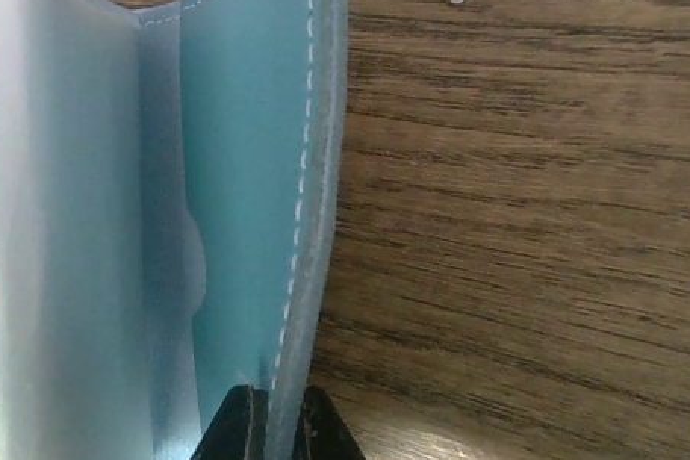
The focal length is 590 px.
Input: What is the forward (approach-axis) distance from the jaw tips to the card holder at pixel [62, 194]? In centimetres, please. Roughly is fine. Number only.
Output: 1
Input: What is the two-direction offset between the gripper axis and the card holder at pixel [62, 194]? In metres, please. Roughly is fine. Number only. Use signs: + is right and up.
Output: -0.03, 0.04
